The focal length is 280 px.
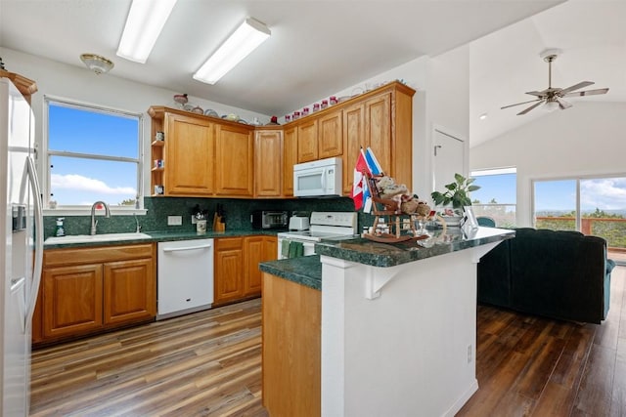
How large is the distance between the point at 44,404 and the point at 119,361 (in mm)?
497

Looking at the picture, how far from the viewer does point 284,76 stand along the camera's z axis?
314 centimetres

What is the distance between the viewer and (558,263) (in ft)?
9.64

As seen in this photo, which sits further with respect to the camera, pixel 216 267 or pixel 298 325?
pixel 216 267

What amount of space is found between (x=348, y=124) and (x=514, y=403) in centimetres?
265

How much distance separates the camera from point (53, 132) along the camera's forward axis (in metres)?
2.88

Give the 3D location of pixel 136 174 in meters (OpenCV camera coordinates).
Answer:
(-2.14, -0.41, 3.38)

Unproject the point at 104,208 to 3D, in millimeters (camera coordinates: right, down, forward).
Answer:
(-2313, 0, 3090)

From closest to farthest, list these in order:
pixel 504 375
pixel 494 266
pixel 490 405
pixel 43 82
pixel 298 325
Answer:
1. pixel 298 325
2. pixel 490 405
3. pixel 504 375
4. pixel 43 82
5. pixel 494 266

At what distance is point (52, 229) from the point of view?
9.24ft

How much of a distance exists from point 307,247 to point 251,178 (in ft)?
4.69

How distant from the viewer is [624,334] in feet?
8.64

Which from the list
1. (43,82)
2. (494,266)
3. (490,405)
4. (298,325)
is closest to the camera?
(298,325)

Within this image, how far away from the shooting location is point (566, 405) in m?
1.72

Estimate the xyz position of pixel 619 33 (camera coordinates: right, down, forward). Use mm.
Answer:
(3635, -2075, 3307)

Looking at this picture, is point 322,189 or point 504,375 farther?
point 322,189

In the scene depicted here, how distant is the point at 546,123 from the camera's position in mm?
6582

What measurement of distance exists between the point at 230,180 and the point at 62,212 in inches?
68.9

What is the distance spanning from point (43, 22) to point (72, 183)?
149 centimetres

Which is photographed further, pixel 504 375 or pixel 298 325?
pixel 504 375

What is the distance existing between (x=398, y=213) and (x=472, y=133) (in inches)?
266

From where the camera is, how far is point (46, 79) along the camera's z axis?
9.15 ft

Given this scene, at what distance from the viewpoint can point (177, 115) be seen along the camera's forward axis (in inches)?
128
